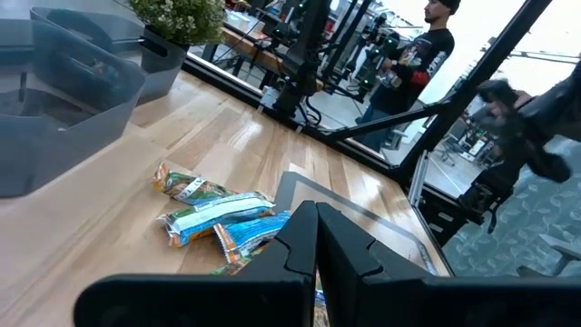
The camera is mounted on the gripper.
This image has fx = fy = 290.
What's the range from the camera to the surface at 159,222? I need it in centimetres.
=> About 29.6 cm from the camera.
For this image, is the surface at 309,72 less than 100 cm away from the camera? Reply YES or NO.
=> YES.
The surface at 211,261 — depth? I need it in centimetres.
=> It's roughly 28.7 cm from the lens.
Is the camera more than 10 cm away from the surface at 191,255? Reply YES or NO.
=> YES.
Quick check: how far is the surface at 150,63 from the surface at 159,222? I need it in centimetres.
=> roughly 40.5 cm
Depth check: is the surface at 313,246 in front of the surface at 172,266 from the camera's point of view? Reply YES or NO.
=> YES.
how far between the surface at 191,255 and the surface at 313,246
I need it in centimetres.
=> Just about 24.3 cm.
